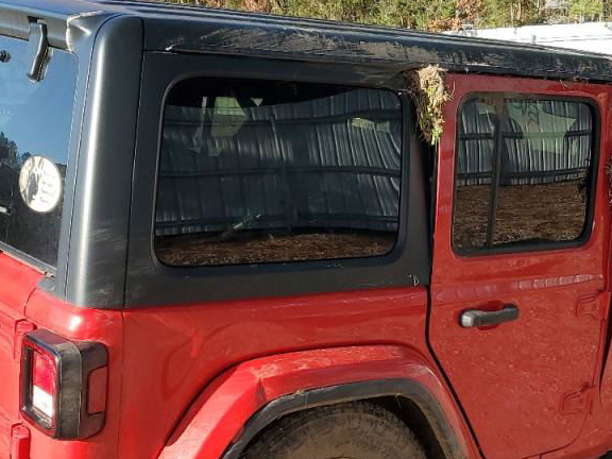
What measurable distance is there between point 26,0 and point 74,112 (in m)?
0.62

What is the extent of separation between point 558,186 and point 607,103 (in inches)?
15.2

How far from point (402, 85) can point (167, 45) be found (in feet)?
2.54

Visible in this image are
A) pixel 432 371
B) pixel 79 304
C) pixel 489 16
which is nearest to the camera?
pixel 79 304

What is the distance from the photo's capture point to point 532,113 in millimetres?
3394

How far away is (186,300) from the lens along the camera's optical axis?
2.67 metres

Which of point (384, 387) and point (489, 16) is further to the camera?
point (489, 16)

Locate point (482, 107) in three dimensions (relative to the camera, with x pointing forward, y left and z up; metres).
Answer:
(3.25, -0.58, 0.39)

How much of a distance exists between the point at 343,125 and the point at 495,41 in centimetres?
101

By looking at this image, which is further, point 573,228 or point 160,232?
point 573,228

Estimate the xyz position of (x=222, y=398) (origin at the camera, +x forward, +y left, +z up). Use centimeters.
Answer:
(270, 22, -46)

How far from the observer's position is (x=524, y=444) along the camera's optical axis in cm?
350

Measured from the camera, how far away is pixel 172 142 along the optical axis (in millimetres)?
2678

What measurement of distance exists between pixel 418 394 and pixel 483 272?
1.65ft

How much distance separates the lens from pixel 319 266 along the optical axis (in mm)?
2899

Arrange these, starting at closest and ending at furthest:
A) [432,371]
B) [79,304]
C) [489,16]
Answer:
[79,304] → [432,371] → [489,16]

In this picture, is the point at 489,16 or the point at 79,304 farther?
the point at 489,16

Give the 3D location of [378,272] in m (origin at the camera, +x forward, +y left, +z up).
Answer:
(3.00, -0.22, -0.13)

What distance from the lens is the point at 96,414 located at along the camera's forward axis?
2579mm

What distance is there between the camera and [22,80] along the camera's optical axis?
3.00m

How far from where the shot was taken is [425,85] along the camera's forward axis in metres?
3.05

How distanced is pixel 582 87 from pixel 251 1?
1875 centimetres

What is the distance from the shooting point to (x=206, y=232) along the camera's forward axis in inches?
107
